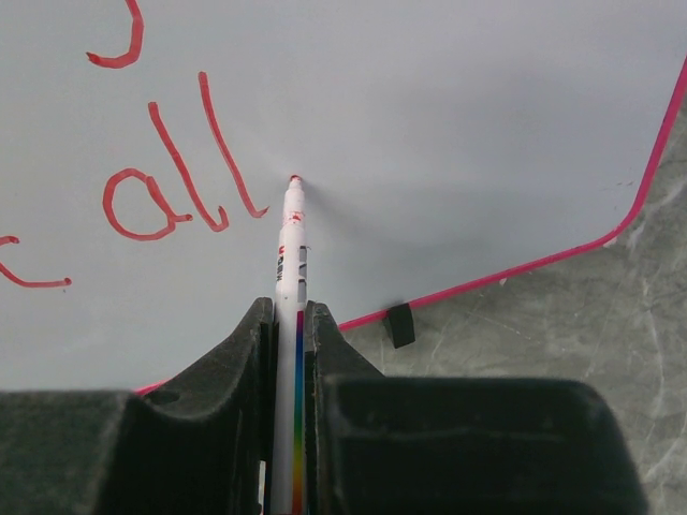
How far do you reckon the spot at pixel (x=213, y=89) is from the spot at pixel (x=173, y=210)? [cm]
5.2
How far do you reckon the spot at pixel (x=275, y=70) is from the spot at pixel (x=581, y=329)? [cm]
24.8
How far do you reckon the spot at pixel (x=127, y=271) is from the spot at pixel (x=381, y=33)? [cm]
13.6
